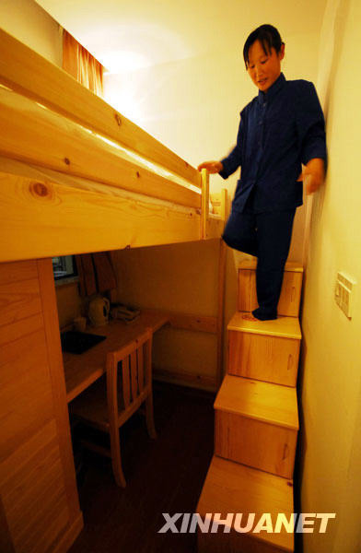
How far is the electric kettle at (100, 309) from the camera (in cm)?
191.7
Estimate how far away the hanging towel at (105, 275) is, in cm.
214.5
